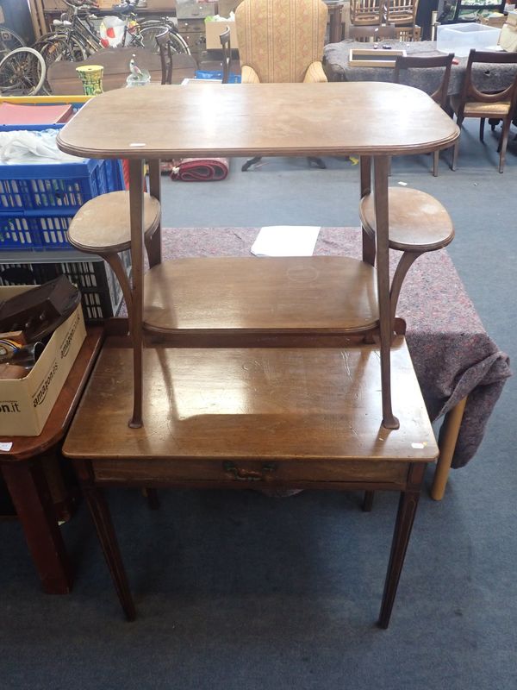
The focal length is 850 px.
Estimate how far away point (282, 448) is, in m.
2.036
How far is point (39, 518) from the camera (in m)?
2.263
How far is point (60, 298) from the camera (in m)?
2.256
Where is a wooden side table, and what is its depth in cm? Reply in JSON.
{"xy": [252, 430], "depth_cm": 207.7}
